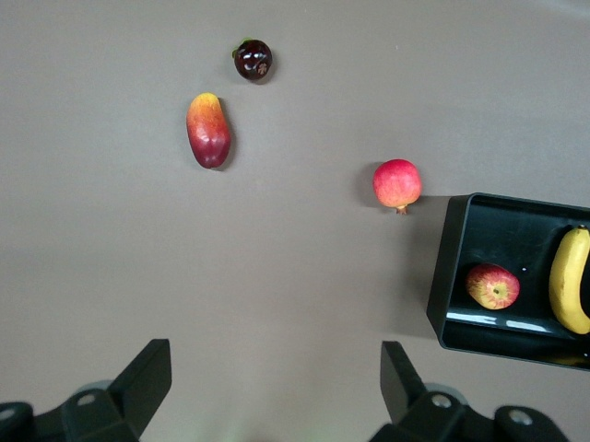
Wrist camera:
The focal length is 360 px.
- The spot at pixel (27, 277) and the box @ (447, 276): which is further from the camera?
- Looks like the spot at pixel (27, 277).
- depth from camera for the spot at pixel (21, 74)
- The depth is 627 millimeters.
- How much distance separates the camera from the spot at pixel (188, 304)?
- It's about 670 millimeters away.
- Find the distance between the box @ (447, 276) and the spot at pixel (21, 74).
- Roughly 803 millimeters in a straight line.
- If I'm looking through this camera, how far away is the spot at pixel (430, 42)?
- I'd estimate 578 millimeters.
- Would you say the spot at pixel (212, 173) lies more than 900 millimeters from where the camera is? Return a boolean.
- False
